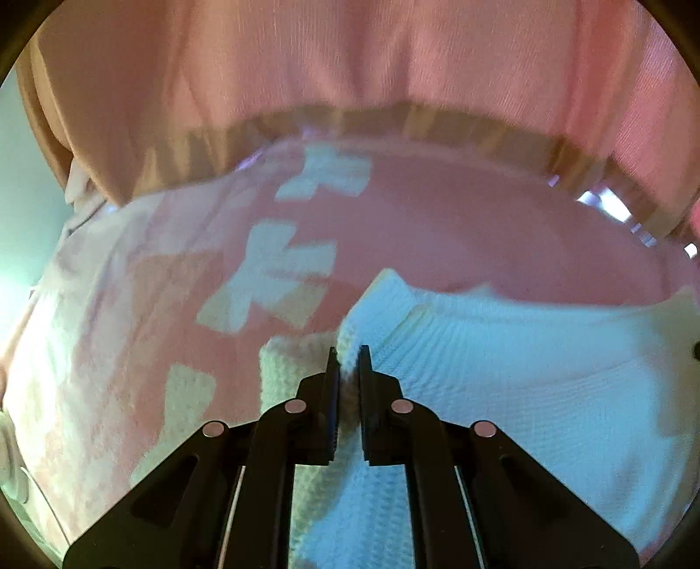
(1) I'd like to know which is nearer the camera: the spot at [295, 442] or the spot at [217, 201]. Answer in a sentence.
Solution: The spot at [295, 442] is closer to the camera.
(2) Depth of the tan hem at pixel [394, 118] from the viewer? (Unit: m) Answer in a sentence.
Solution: Its depth is about 0.265 m.
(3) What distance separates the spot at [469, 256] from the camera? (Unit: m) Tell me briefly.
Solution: Approximately 0.212 m.
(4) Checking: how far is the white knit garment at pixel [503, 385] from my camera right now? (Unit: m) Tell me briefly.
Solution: Maybe 0.138 m.
